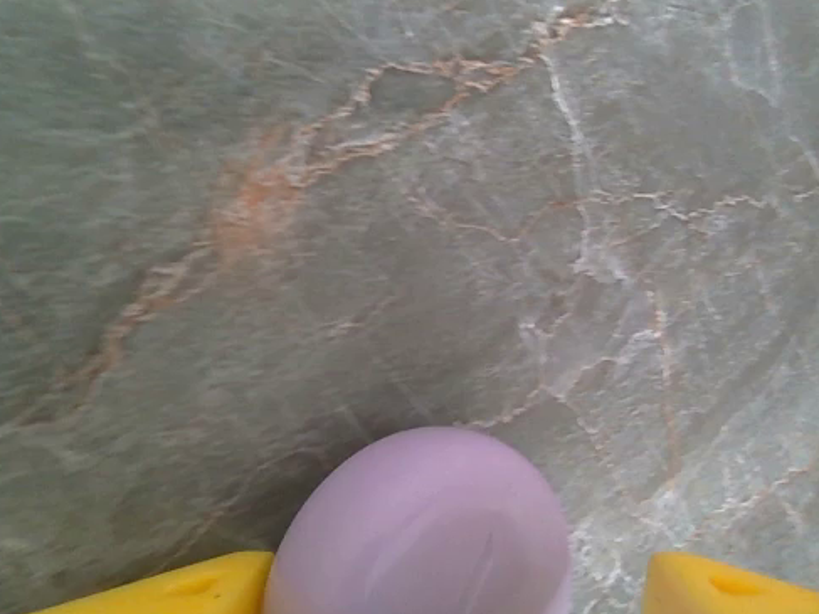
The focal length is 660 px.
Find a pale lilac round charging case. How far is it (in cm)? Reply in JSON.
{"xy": [419, 592], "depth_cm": 7.8}
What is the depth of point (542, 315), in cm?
12.1
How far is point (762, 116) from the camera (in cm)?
15.5
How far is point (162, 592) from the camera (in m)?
0.077
